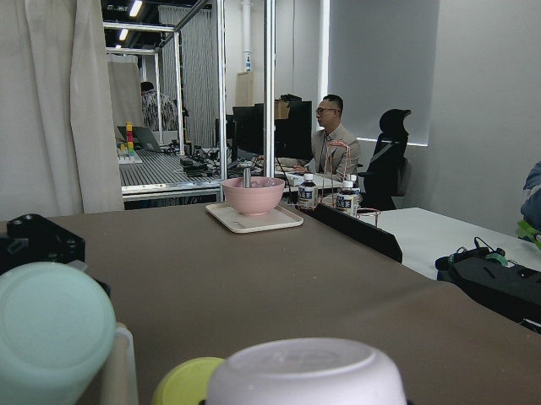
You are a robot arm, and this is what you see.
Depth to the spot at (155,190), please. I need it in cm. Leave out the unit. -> 186.7
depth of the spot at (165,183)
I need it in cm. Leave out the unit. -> 195.9
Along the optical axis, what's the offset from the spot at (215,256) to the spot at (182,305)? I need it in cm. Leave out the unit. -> -21.4
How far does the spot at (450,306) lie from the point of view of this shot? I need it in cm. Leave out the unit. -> 64.0
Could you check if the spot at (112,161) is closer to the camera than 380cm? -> yes
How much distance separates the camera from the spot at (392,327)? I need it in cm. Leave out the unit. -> 57.9
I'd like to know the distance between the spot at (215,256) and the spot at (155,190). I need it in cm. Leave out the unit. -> 110.7
